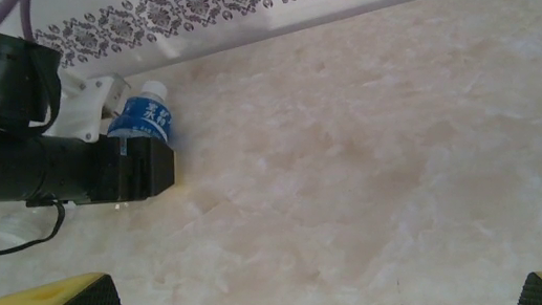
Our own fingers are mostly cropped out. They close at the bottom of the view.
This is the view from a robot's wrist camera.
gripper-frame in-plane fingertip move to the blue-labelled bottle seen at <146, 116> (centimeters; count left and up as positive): [+19.0, -10.6]
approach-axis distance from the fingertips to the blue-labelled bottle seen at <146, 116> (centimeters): 35.4
